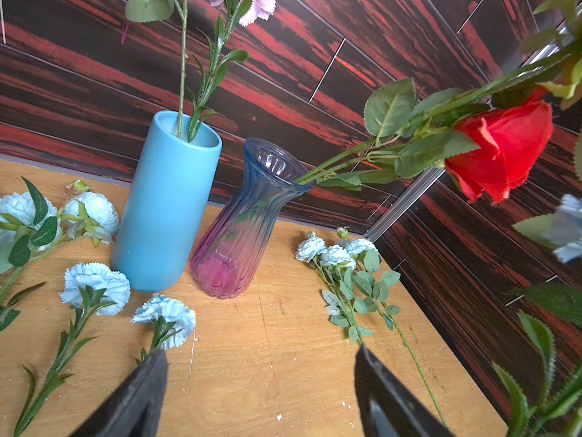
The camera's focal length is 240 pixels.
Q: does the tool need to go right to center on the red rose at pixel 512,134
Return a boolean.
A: true
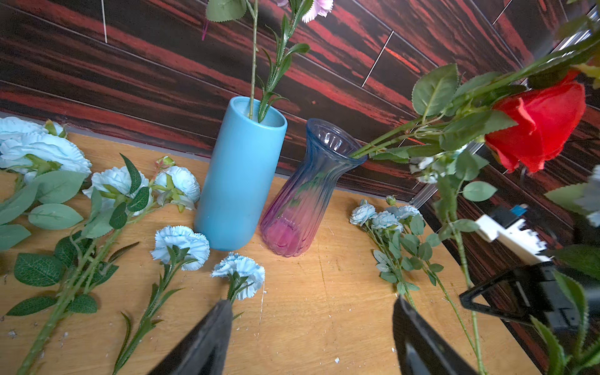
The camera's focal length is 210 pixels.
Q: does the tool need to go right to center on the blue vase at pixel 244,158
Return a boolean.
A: false
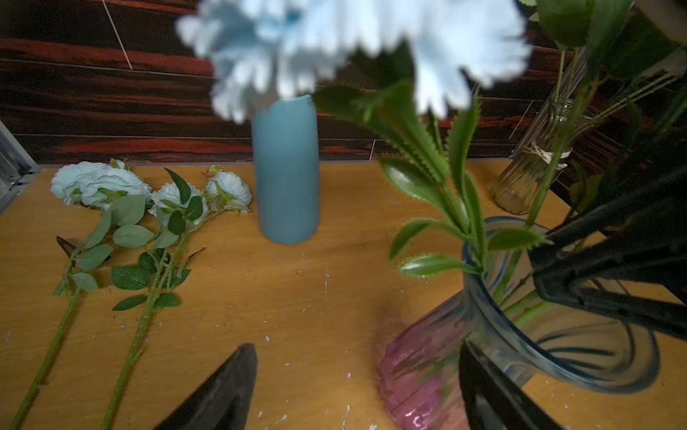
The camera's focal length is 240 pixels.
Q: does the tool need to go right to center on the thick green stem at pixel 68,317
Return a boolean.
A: false
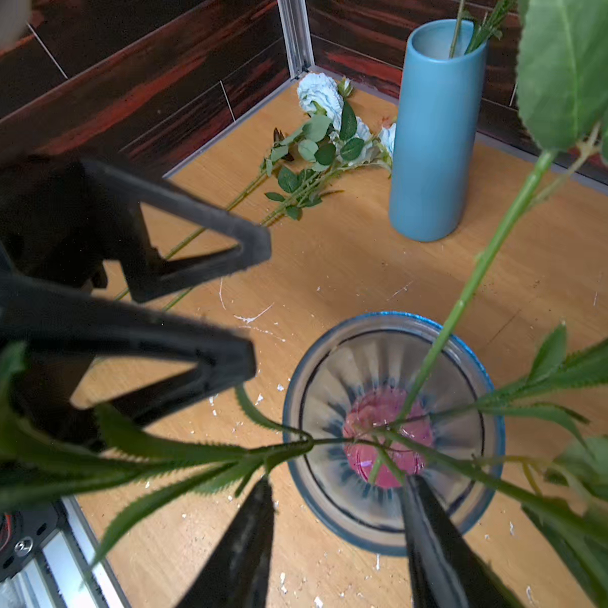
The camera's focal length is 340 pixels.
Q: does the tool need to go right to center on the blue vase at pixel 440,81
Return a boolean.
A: true
